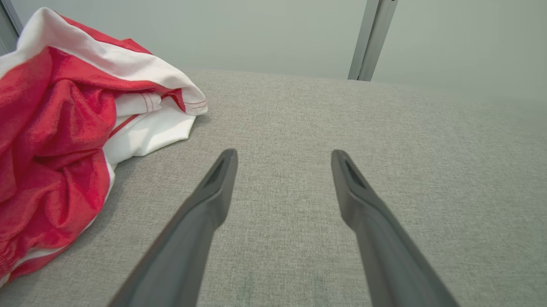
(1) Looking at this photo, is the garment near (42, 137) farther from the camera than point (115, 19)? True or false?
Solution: False.
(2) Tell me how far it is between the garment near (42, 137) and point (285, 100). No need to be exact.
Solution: The 3D distance between the garment near (42, 137) and point (285, 100) comes to 0.26 m.
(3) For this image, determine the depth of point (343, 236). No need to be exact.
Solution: Looking through the camera, point (343, 236) is about 0.19 m away.
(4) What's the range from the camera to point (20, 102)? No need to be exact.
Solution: The camera sees point (20, 102) at a depth of 0.14 m.
